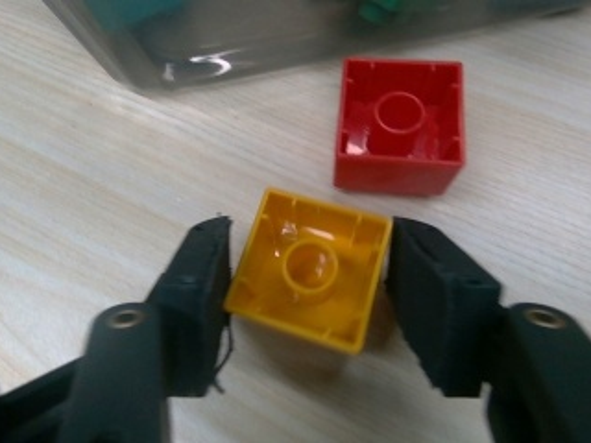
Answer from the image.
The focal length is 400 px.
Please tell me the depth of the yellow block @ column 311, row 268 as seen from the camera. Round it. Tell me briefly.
Its depth is about 9 cm.
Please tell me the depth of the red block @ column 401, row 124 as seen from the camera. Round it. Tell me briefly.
Its depth is about 11 cm.
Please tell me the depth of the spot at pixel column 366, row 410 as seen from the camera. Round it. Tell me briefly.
Its depth is about 10 cm.
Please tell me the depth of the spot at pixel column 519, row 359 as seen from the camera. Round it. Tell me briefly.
Its depth is about 6 cm.
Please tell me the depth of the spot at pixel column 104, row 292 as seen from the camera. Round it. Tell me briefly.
Its depth is about 12 cm.
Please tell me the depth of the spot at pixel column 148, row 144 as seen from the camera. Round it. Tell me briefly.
Its depth is about 13 cm.
